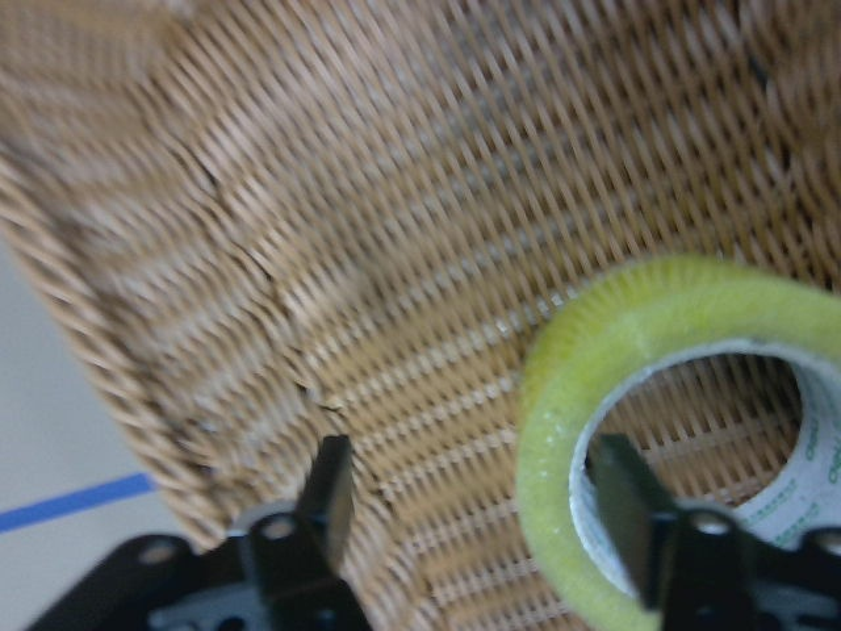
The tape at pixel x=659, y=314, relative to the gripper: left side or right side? right
